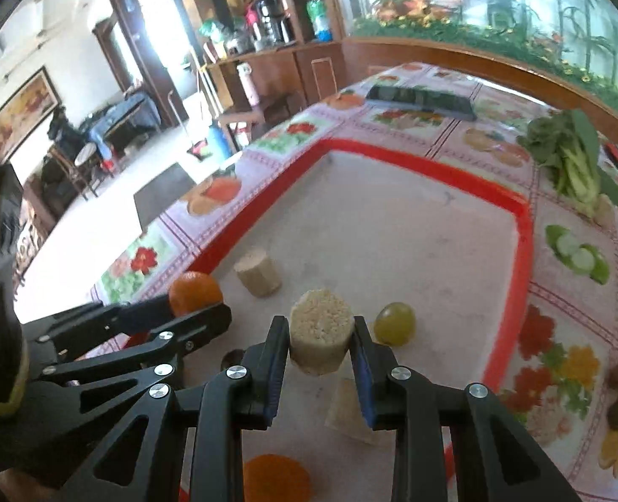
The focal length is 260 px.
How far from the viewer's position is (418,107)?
29.8cm

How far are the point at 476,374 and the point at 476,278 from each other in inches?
2.61

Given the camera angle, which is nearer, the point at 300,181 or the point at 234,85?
the point at 300,181

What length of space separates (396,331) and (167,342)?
113 mm

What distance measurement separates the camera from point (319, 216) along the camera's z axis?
0.213m

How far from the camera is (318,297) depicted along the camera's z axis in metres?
0.108

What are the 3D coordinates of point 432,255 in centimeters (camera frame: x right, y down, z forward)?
(8.7, 0.3, 16.9)

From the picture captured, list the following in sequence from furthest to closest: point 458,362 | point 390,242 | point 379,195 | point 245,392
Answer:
point 379,195, point 390,242, point 458,362, point 245,392

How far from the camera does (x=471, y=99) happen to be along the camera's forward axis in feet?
1.021

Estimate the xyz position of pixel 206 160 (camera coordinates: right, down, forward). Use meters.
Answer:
(-0.847, -0.742, 1.931)

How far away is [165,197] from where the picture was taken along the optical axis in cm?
83.5

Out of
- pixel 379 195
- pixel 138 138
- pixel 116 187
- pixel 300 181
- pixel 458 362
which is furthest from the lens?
pixel 138 138

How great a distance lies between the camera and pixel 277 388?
7.9cm

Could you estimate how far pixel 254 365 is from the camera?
3.26 inches

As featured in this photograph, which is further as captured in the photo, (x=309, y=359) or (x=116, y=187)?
(x=116, y=187)

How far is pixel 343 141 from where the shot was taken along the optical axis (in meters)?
0.230

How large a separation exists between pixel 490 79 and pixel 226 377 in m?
1.248

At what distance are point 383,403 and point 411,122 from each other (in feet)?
1.064

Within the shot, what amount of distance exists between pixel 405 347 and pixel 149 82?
3897mm

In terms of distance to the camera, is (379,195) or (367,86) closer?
(379,195)

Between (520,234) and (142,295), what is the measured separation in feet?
1.053

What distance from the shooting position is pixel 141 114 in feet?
9.204

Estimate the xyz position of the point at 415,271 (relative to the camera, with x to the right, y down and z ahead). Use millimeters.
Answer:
(72, 14, 165)
